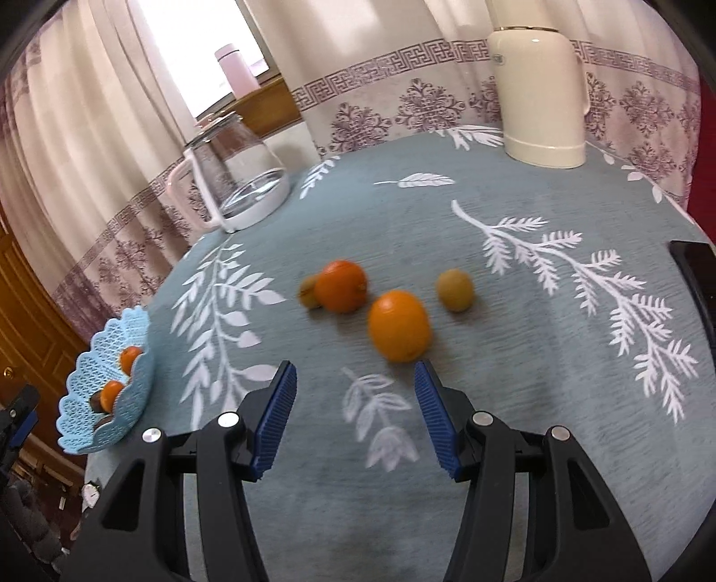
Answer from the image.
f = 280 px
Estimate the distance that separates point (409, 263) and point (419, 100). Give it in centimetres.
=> 42.2 cm
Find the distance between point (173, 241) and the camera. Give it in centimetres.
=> 69.1 cm
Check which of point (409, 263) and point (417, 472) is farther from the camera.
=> point (409, 263)
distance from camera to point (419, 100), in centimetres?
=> 43.3 cm
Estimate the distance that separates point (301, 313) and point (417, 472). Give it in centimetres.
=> 15.8 cm
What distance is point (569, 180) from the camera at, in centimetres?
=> 22.1 cm
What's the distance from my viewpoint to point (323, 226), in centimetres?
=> 31.7 cm
